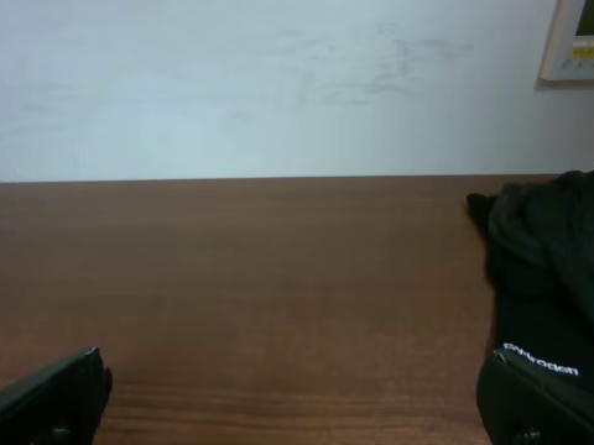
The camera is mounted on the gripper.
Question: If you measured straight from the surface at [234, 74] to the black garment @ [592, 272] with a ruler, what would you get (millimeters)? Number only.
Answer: 477

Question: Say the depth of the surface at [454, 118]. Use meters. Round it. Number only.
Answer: 0.59

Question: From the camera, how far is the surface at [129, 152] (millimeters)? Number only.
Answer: 612

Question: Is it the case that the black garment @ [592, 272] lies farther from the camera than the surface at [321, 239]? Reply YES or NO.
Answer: NO

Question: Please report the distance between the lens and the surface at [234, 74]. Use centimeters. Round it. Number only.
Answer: 56

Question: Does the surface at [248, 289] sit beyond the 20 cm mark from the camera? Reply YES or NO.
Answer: YES

